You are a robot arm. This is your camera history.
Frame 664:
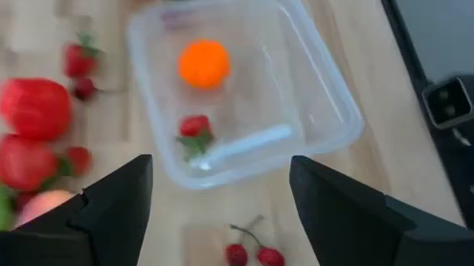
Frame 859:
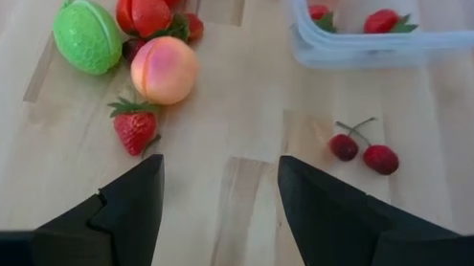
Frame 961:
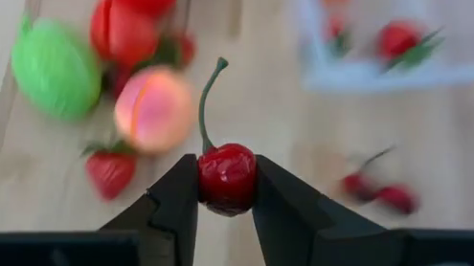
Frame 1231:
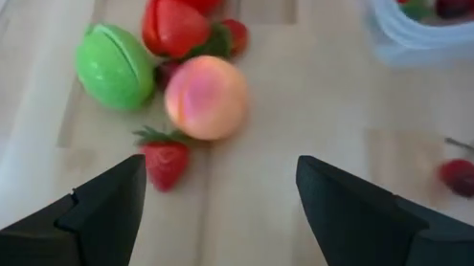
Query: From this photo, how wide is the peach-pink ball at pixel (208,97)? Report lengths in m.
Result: 0.053
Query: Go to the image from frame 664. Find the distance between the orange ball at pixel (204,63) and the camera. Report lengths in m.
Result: 0.298
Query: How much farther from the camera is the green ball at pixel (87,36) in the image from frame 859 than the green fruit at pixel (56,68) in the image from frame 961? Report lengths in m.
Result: 0.048
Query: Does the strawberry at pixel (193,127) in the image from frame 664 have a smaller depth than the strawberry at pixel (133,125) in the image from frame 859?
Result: no
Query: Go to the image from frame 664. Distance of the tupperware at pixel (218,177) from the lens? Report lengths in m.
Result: 0.233
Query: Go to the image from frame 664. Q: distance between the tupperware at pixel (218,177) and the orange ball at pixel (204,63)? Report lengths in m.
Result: 0.116
